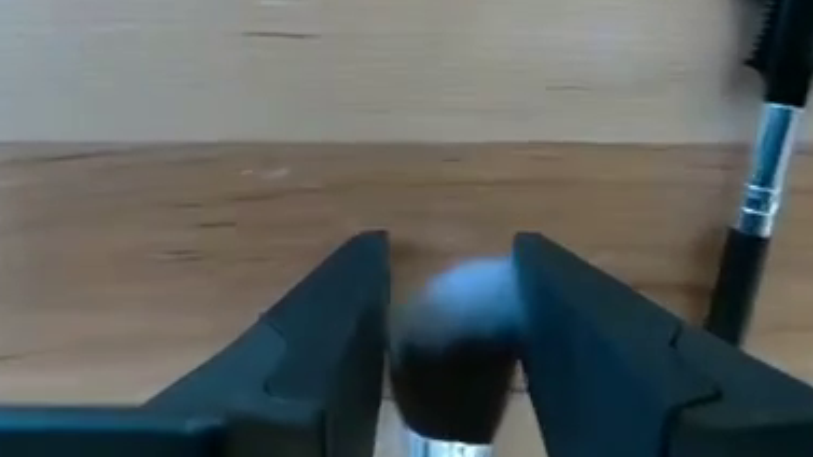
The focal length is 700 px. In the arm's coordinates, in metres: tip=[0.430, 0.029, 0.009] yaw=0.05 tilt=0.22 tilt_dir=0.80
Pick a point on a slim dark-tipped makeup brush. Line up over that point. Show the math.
Slim dark-tipped makeup brush: pixel (453, 367)
Going straight down, the gripper lands at: (459, 269)
Offset right in the image ~ -0.004 m
Offset up in the image ~ -0.010 m
Image right, in the arm's axes = (cos(yaw), sin(yaw)) = (cos(0.05), sin(0.05)) = (0.999, 0.050)
Image up, in the arm's axes = (-sin(yaw), cos(yaw)) = (-0.050, 0.999)
Move = offset right * image right + offset up * image up = -0.004 * (0.999, 0.050) + (-0.010) * (-0.050, 0.999) = (-0.003, -0.010) m
Goal = tip + move = (0.430, 0.029) + (-0.003, -0.010) = (0.427, 0.019) m
Distance to move = sqrt((-0.003)**2 + (-0.010)**2) = 0.010 m
Lined up before the move (within 0.02 m)? 0.010 < 0.02, so yes
